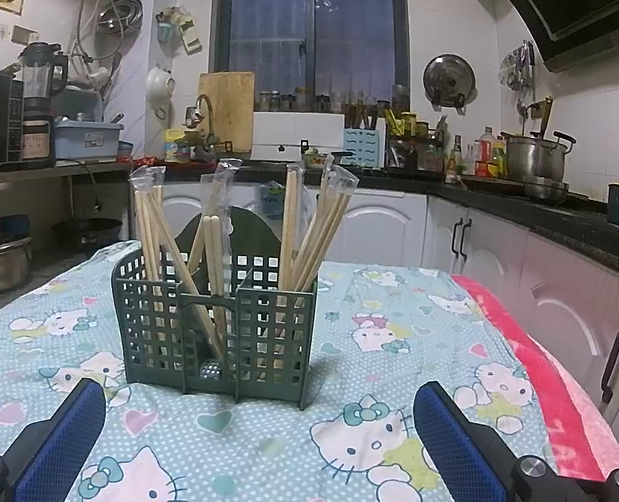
Input: Verify: the spot at pixel <41, 277> has smaller depth from the camera than the spot at pixel <425, 294>.
a) No b) Yes
Output: a
Input: Verify: the spot at pixel <10, 153> has smaller depth from the camera than the spot at pixel <440, 339>.
a) Yes b) No
Output: b
Input: Verify: the spot at pixel <354, 130> has smaller depth from the camera than the spot at pixel <57, 183>.
a) No b) Yes
Output: a
Input: Depth to the spot at pixel <258, 202>, please.
a) 149 cm b) 78 cm c) 283 cm
Output: a
Input: Please estimate how far the spot at pixel <41, 277> lies from the spot at pixel <440, 339>.
a) 116 cm b) 211 cm c) 698 cm d) 383 cm
Output: a
